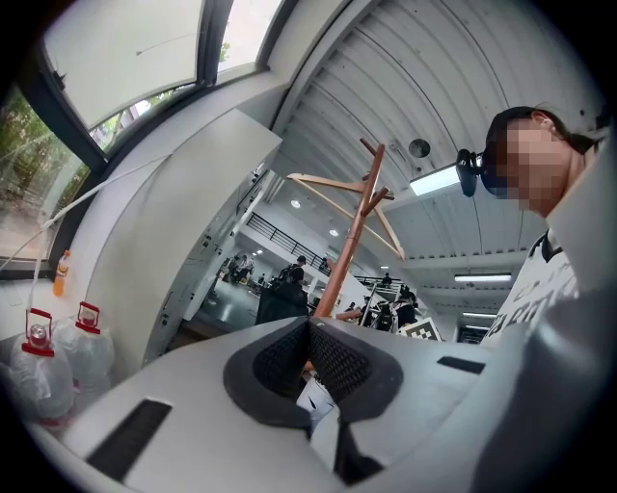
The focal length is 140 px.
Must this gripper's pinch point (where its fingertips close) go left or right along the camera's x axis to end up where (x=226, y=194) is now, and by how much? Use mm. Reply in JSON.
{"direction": "left", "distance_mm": 402}

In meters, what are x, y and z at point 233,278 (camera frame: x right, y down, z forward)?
(-2.804, 1.226, 5.185)

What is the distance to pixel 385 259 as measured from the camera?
327.1 centimetres

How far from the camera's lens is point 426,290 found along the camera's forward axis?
11.796ft

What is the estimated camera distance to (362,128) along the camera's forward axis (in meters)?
1.308

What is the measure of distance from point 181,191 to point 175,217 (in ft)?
0.423

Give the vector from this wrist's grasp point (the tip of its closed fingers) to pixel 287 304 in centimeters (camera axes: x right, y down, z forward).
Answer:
(-18.5, 48.1, 117.2)

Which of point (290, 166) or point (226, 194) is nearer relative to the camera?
point (226, 194)

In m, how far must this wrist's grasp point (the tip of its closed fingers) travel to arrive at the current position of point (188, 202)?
0.753

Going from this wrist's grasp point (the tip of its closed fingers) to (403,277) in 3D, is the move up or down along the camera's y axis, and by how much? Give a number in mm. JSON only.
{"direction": "down", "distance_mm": 787}

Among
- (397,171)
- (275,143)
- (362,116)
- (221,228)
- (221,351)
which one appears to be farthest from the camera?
(397,171)

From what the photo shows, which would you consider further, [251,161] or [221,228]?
[221,228]

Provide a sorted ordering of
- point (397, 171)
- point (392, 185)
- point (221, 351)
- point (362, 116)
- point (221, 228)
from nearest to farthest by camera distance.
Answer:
point (221, 351)
point (221, 228)
point (362, 116)
point (397, 171)
point (392, 185)

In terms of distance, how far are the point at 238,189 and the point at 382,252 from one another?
322.6 cm

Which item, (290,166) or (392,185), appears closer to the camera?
(392,185)

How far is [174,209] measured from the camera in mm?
518

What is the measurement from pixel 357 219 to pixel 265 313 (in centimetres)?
112.8

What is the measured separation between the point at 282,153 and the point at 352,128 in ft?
3.926

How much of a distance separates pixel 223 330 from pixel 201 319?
12.02 inches

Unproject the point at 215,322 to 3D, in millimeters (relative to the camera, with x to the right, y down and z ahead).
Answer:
(-1197, 988, 1603)

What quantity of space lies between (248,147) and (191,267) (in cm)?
74.0

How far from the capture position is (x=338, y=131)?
1463 millimetres

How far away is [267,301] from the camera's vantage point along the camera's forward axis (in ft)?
3.931

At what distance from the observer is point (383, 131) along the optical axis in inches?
48.50

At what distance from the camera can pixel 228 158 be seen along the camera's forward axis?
650 mm

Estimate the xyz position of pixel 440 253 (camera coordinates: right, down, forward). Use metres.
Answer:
(2.724, 0.141, 2.381)

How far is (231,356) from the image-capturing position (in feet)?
0.186
